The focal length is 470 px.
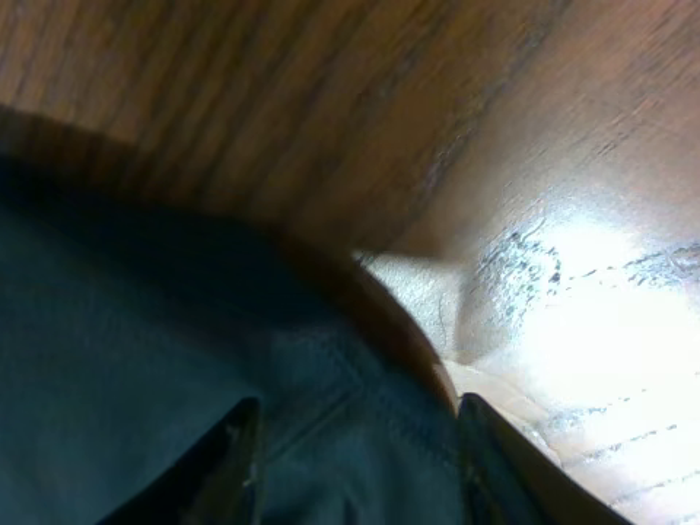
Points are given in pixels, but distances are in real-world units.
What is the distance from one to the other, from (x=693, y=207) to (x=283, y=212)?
0.245 ft

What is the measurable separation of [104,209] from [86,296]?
0.77 inches

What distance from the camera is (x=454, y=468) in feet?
0.347

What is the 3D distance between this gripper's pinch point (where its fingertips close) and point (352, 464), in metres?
0.017

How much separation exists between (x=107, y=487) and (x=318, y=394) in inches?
2.94

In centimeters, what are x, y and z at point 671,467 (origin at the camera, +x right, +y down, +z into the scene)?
(7.7, 4.9, 11.2)

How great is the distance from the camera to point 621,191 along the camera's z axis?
3.25 inches

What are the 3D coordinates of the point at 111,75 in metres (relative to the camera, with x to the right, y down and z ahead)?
(-0.043, -0.034, 0.085)

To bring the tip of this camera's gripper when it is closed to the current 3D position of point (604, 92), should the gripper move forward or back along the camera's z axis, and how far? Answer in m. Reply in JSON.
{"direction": "back", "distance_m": 0.020}

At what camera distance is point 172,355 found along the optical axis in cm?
10.3

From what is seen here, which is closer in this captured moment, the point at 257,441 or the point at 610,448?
the point at 257,441

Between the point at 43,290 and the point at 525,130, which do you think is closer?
the point at 525,130

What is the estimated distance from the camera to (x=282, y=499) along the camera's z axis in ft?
0.381

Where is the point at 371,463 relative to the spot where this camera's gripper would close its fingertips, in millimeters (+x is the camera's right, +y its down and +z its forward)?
(4, 11, 12)

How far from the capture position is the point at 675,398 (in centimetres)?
10.2

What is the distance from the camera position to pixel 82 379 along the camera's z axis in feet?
0.371

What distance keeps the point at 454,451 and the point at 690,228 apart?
0.213 feet

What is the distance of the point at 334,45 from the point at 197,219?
0.043 meters

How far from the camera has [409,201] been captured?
0.089 m

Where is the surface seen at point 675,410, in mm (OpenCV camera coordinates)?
(73, 33, 103)

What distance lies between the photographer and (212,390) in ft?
0.346

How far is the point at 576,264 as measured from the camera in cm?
9.0

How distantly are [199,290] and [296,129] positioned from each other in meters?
0.038

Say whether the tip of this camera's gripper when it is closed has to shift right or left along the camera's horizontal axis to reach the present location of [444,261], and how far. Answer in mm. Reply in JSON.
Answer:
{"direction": "right", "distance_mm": 17}
